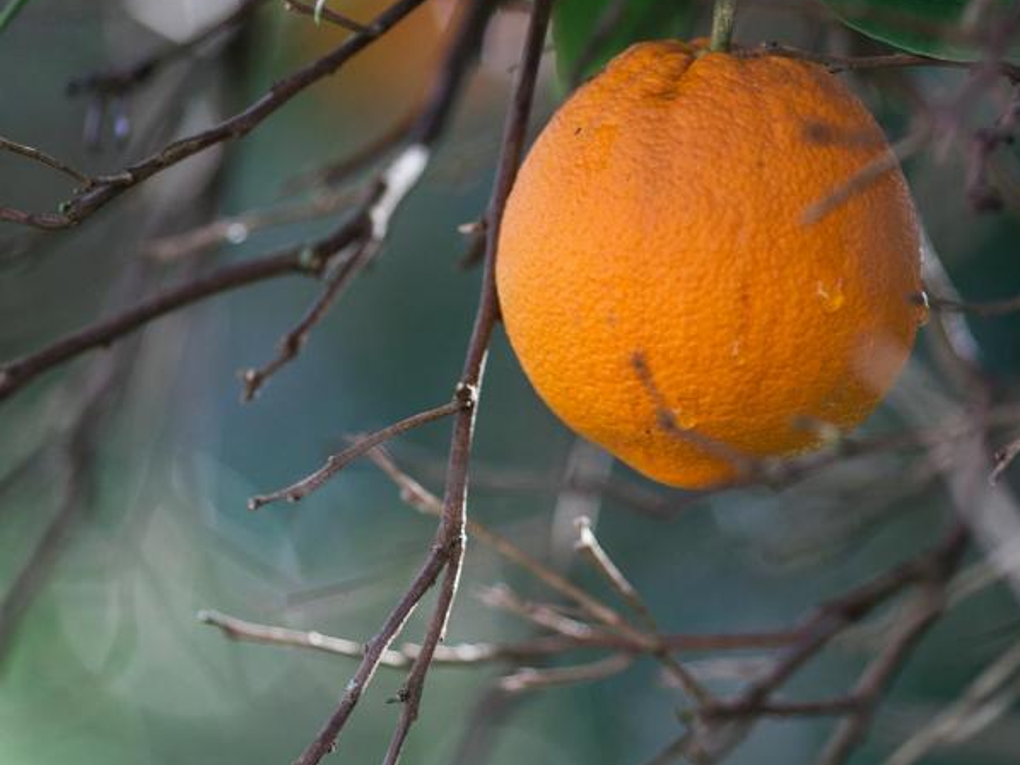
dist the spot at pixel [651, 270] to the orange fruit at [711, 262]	1.1 centimeters
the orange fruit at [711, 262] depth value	50.0 centimeters
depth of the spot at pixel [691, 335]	50.3 centimeters
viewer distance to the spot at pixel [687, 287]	50.1 centimeters
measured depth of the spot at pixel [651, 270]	50.1 centimeters
